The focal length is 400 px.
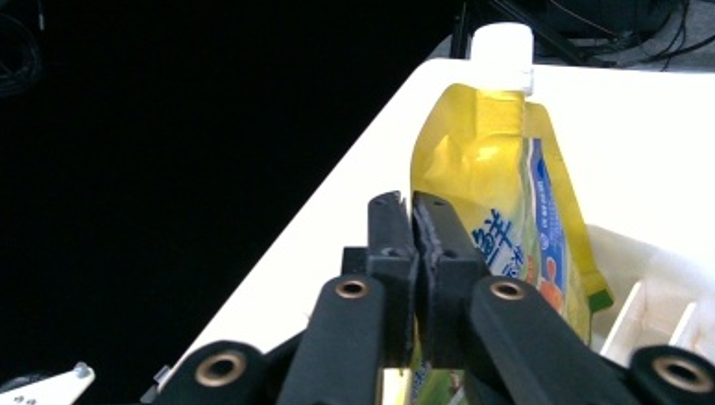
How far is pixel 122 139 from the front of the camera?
0.832m

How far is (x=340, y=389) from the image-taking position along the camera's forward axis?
0.051 m

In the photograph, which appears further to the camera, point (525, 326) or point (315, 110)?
point (315, 110)

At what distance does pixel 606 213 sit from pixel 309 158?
893mm

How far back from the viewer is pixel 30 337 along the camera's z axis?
85.7 cm

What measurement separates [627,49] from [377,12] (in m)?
0.768

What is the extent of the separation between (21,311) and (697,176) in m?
1.105

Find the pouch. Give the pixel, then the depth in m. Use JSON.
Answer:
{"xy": [501, 167], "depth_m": 0.138}

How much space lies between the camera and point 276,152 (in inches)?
41.05

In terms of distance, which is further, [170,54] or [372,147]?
[170,54]

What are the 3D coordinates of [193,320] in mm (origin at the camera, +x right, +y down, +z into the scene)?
(-423, 305, 1047)

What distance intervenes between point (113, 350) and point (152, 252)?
256 mm

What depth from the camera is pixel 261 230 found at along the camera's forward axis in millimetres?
1083

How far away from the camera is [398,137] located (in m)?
0.458

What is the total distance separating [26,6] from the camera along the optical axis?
0.680 m

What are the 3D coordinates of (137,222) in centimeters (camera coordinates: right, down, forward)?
(-48.8, 4.5, 89.9)

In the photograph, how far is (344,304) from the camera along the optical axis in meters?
0.069

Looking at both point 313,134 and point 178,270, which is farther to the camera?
point 313,134
